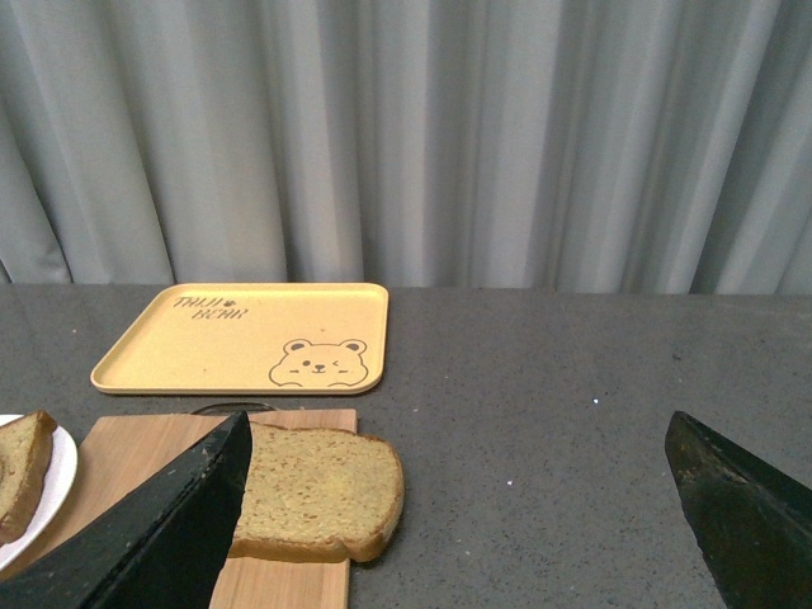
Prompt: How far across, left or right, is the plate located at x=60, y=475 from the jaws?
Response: 27.8 cm to the left

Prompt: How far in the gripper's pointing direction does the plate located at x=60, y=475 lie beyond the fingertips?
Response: 19.6 cm

